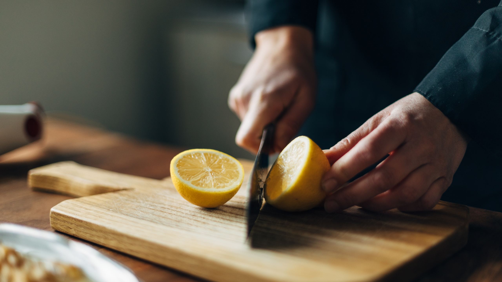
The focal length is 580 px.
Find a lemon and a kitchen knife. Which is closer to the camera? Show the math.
Lemon: at (297, 176), depth ≈ 48.1 cm
Kitchen knife: at (259, 176), depth ≈ 53.0 cm
Compare the depths: 48.1 < 53.0
Closer to the camera: lemon
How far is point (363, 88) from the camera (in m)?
0.698
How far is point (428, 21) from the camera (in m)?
0.603
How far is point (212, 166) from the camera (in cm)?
53.5
